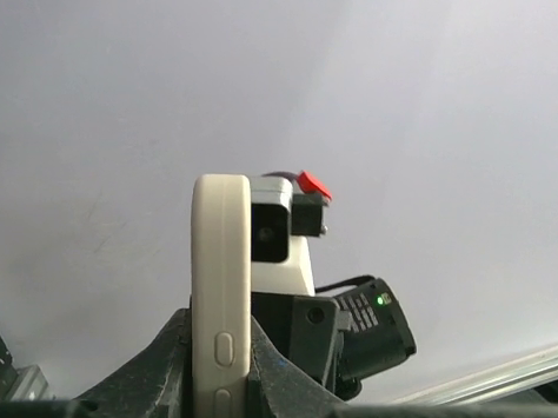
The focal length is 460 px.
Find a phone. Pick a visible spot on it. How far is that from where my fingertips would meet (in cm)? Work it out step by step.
Where the fingertips would meet: at (216, 323), depth ≈ 14.9 cm
Phone: at (221, 201), depth ≈ 9.8 cm
Forward = object depth − fingertip depth = 9.8 − 14.9 = -5.1 cm
Right of the fingertips ≈ 0.2 cm
Down from the fingertips ≈ -3.2 cm
Straight-line distance = √(forward² + right² + down²) = √((-5.1)² + 0.2² + (-3.2)²) = 6.0 cm
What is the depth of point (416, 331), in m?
0.752
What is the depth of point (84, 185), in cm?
63.6
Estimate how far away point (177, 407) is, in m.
0.080
